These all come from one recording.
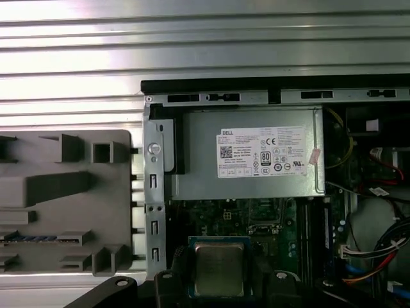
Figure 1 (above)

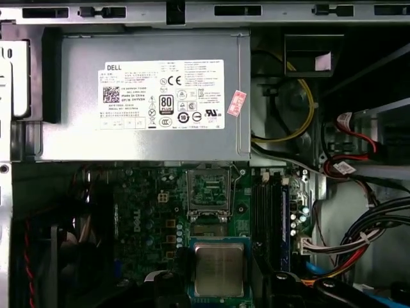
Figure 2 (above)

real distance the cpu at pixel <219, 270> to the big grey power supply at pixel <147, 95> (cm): 11
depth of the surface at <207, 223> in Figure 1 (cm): 36
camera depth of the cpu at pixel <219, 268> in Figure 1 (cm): 15
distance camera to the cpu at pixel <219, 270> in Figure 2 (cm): 15
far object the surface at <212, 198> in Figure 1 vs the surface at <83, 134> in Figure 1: surface at <83, 134> in Figure 1
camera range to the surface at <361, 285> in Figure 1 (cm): 33
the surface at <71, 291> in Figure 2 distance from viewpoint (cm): 18
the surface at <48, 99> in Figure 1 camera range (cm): 38
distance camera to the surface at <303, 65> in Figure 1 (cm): 38
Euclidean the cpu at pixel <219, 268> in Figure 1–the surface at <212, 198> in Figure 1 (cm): 8
